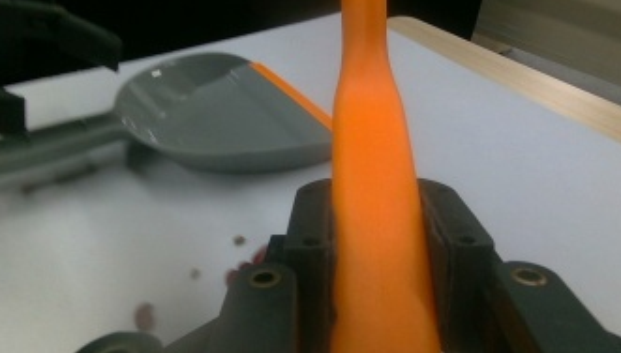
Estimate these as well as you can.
the point at (59,214) distance from viewpoint	26.9 cm
camera distance the point at (421,107) minus the point at (119,166)	4.6 cm
camera-to-point at (72,109) distance	37.7 cm
the point at (8,104) camera range	19.3 cm
the point at (421,107) → the point at (119,166) length	24.6 cm
sensor-to-point at (87,278) distance	22.8 cm
line length the point at (59,214) to the point at (87,278)	6.4 cm
Euclidean the point at (8,104)–the point at (143,286)	10.7 cm
